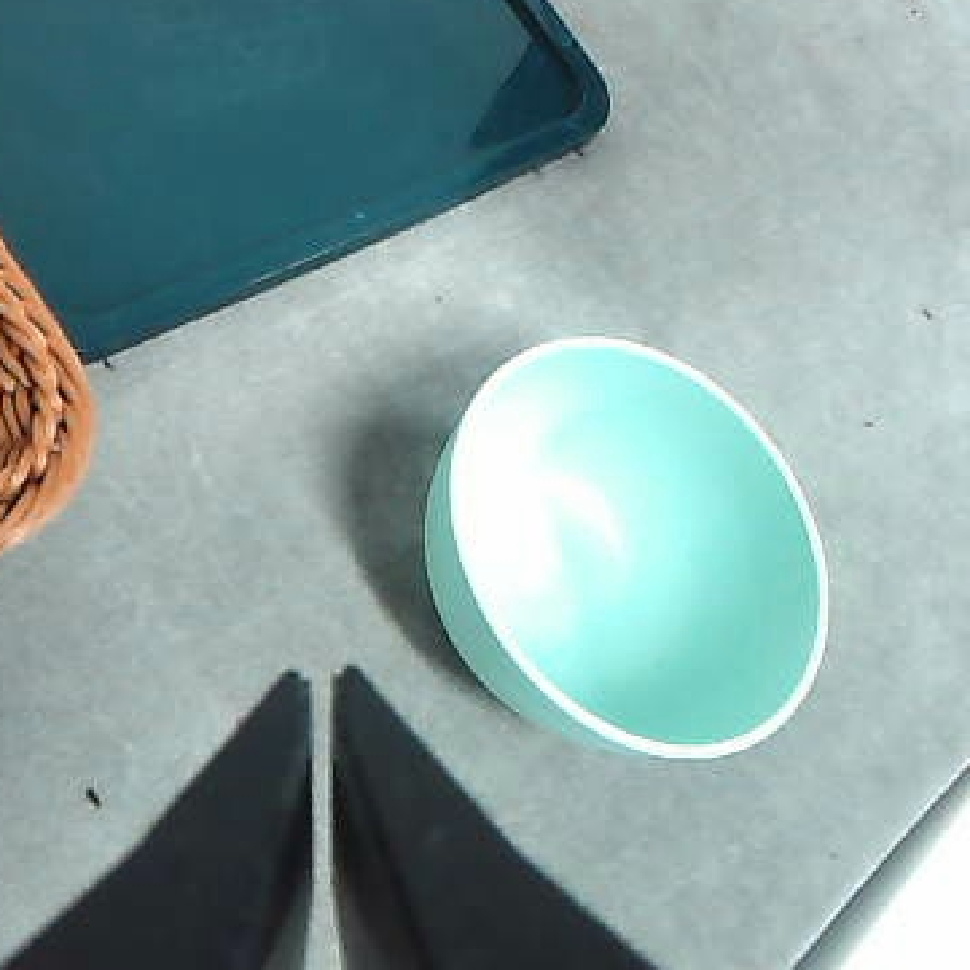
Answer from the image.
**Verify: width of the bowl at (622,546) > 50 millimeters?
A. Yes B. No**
A

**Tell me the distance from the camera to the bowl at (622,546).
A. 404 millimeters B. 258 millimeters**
A

